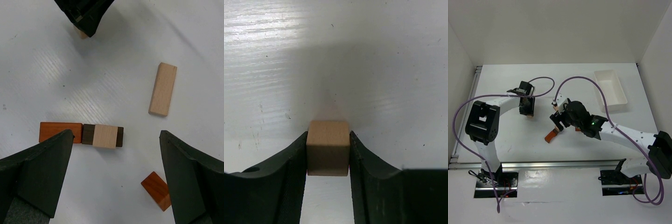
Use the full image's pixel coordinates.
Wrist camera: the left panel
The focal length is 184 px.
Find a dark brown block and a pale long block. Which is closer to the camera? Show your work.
Dark brown block: pixel (86, 134), depth ≈ 26.6 cm
Pale long block: pixel (163, 89), depth ≈ 30.6 cm
Comparison: 26.6 < 30.6
Closer: dark brown block
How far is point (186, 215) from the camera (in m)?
0.089
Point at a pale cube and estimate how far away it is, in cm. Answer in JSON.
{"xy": [105, 136], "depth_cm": 23.9}
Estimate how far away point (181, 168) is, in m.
0.095
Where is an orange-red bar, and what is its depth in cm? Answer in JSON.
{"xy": [53, 128], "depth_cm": 26.2}
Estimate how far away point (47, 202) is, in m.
0.103
